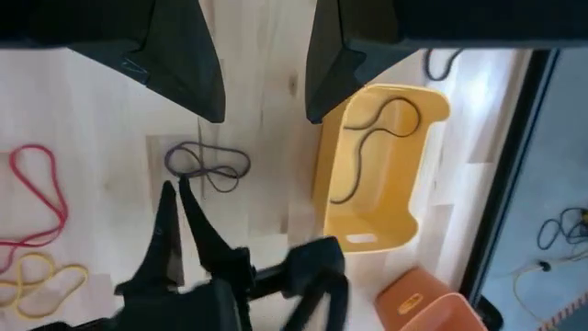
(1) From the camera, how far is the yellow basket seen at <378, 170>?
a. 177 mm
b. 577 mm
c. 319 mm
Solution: c
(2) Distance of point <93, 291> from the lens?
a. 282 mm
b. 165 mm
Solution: a
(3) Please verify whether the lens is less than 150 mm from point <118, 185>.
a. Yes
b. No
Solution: b
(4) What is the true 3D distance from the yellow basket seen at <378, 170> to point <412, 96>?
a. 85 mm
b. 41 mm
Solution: a
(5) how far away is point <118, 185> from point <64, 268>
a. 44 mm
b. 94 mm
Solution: b
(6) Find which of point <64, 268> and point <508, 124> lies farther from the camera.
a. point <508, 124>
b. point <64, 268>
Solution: a
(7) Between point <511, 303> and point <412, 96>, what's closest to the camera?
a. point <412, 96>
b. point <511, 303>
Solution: a
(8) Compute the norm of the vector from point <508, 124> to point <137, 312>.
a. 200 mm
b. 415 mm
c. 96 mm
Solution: b
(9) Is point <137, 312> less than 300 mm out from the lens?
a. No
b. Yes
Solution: b
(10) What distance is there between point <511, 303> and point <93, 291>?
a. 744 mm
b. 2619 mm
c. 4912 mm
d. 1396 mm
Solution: b
